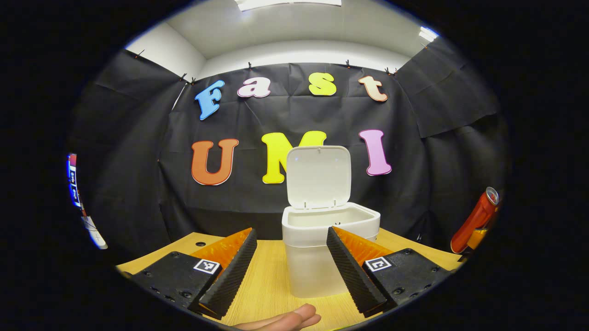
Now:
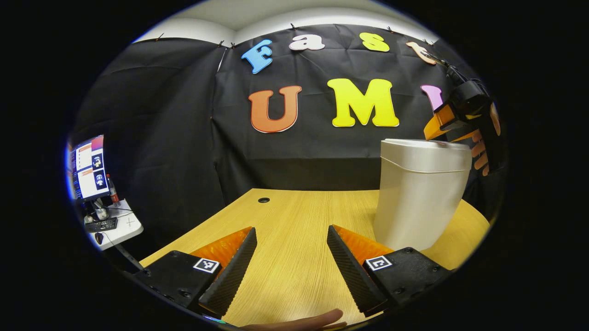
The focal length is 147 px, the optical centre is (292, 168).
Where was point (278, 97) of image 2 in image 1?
[217, 149]
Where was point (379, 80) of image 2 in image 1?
[313, 132]
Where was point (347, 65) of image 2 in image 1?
[285, 116]
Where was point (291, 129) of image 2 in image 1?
[225, 184]
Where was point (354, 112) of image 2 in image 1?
[283, 169]
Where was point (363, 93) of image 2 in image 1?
[294, 148]
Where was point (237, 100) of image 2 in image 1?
[182, 146]
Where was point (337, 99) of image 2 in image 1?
[268, 156]
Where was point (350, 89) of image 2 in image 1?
[282, 145]
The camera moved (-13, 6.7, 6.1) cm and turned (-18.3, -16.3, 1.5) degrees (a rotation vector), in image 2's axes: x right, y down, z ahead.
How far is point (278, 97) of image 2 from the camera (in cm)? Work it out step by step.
Same point in image 1: (217, 149)
Lens distortion: too large to triangulate
Depth by eye ≈ 64.3 cm
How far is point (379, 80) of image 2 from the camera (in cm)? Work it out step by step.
Same point in image 1: (313, 132)
Lens distortion: too large to triangulate
Depth by eye ≈ 51.3 cm
